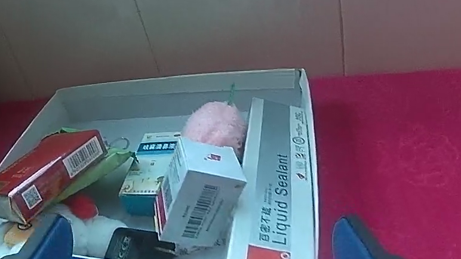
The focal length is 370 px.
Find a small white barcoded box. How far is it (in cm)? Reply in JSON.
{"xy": [200, 188], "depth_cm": 17.9}
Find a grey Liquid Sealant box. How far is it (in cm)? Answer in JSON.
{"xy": [271, 202], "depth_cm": 19.3}
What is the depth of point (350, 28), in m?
0.326
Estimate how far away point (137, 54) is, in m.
0.394
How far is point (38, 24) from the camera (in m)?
0.395
